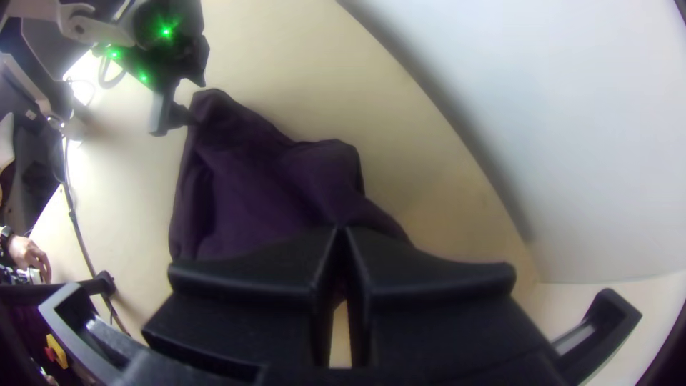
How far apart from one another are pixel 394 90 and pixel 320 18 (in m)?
0.24

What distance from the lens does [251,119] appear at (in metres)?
0.36

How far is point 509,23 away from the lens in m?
0.37

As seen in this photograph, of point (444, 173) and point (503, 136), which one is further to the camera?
point (503, 136)

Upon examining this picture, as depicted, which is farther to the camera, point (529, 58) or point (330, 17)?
point (330, 17)

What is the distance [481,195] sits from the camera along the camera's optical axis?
0.44m

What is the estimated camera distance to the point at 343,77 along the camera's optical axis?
0.45 m

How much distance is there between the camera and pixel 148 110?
34.8 centimetres

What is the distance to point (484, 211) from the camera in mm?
435

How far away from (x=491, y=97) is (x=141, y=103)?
788 mm

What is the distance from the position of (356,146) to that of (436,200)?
17.2 cm

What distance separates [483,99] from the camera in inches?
21.51

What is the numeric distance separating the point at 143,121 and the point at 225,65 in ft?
0.64

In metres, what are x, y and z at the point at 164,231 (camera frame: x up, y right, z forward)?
(-0.108, -0.286, 0.305)

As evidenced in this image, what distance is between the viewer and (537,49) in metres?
0.35

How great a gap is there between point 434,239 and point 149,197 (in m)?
0.50

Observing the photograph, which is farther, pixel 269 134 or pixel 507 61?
pixel 507 61

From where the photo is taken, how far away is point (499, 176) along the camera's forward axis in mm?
634

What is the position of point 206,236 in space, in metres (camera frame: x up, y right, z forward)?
(-0.103, -0.194, 0.296)

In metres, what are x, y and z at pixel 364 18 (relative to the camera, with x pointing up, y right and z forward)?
(0.483, 0.070, 0.711)

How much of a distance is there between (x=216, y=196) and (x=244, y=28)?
14.22 inches

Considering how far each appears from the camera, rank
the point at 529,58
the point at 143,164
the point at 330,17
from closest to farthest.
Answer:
the point at 143,164 < the point at 529,58 < the point at 330,17

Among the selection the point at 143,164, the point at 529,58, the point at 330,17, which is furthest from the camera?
the point at 330,17
